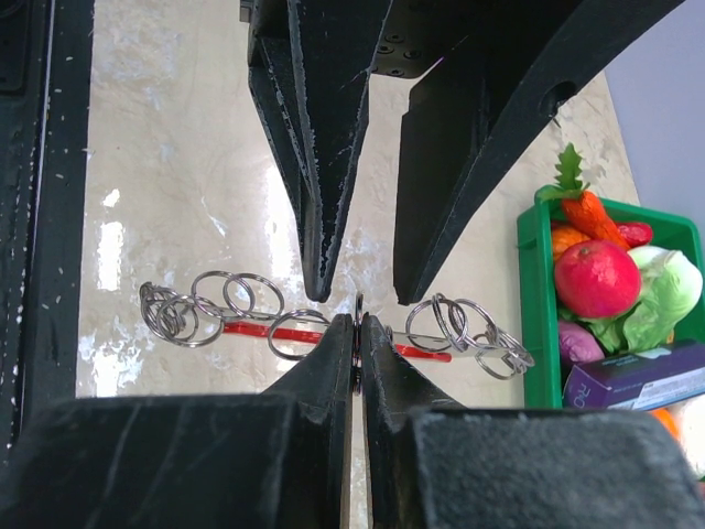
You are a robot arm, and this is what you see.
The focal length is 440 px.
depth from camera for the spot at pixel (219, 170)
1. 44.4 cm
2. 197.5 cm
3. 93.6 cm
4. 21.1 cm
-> 1
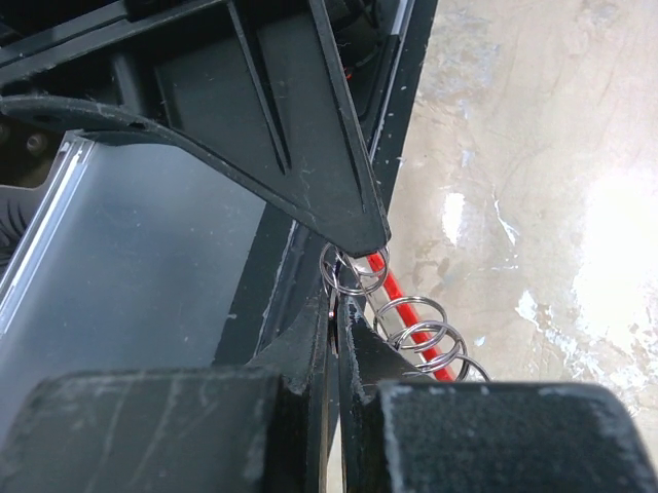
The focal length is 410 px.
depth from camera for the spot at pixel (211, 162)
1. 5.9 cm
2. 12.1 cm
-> 2
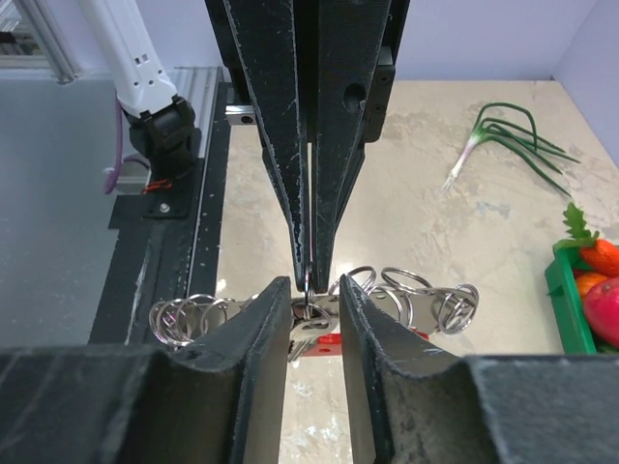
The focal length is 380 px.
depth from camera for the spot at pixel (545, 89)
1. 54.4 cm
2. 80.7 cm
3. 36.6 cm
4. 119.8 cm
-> 2
